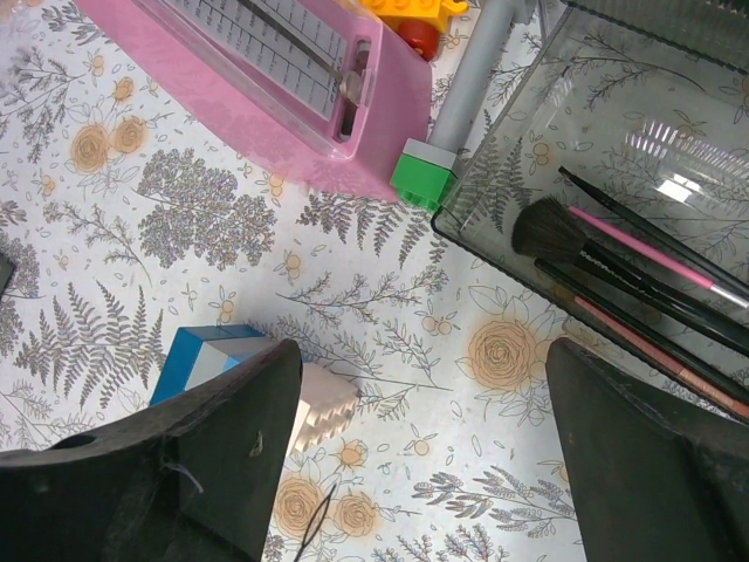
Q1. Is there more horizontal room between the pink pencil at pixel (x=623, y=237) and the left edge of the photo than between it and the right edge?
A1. yes

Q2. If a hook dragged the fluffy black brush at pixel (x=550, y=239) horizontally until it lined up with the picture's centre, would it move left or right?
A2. left

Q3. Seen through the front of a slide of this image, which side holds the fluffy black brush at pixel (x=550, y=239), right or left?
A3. right

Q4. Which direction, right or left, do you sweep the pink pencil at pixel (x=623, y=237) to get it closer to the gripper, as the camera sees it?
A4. left

